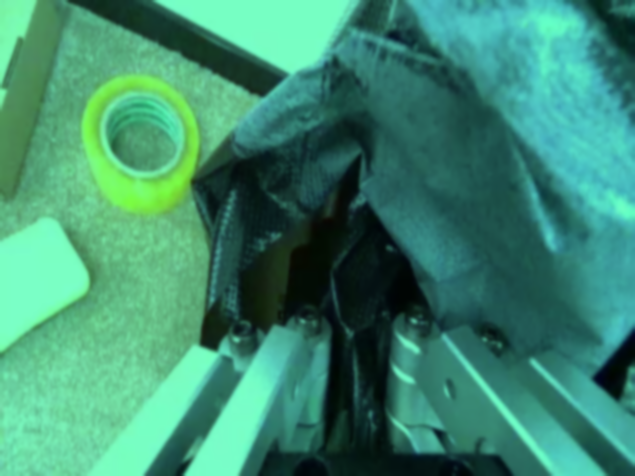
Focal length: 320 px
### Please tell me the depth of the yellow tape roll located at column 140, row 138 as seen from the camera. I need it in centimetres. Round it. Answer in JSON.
{"answer_cm": 40}

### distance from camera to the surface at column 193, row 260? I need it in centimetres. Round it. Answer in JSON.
{"answer_cm": 39}

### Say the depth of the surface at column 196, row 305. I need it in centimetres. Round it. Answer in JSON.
{"answer_cm": 38}

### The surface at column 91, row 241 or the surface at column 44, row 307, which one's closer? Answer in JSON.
{"answer": "surface at column 44, row 307"}

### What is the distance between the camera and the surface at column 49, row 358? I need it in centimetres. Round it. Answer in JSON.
{"answer_cm": 31}

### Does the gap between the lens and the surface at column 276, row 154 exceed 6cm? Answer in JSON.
{"answer": true}

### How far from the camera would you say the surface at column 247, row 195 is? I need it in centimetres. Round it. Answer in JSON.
{"answer_cm": 11}

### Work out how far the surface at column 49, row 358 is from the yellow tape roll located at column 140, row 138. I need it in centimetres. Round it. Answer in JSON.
{"answer_cm": 21}

